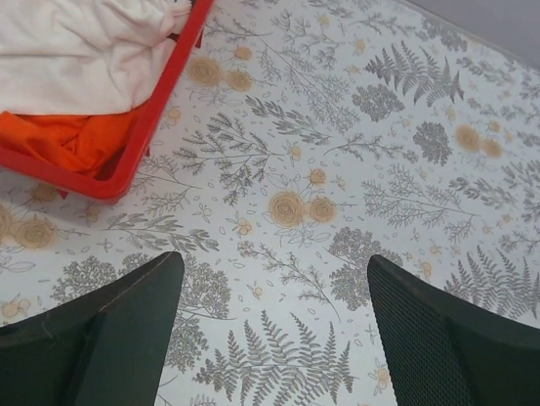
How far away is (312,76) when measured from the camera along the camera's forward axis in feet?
1.567

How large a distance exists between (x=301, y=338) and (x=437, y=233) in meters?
0.214

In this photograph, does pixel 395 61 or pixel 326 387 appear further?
pixel 395 61

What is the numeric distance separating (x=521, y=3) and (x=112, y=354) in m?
0.680

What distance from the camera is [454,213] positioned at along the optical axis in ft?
1.548

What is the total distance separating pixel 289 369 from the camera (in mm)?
362

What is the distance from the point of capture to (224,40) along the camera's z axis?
458 millimetres

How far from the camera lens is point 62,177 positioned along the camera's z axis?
28.6cm

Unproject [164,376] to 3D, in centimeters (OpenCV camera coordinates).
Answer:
(-9.3, 15.2, 33.1)

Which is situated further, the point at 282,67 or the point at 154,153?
the point at 282,67

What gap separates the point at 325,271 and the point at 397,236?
0.102m

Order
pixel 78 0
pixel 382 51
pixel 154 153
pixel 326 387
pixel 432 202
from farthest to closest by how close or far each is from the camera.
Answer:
pixel 382 51 → pixel 432 202 → pixel 154 153 → pixel 326 387 → pixel 78 0

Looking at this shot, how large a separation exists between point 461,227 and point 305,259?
0.701 feet

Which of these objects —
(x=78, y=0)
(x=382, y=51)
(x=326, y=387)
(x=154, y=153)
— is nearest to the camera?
(x=78, y=0)

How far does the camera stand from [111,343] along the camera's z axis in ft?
0.290

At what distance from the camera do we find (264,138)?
43.2 centimetres

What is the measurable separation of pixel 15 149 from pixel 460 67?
0.563 m

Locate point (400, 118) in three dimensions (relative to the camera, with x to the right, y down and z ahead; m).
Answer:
(0.169, -0.108, 0.495)

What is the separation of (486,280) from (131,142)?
0.426 meters

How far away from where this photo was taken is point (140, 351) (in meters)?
0.106

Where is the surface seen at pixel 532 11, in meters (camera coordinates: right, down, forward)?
(0.377, -0.274, 0.548)

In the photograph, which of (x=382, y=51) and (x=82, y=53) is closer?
(x=82, y=53)

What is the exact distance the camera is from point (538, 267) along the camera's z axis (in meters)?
0.482
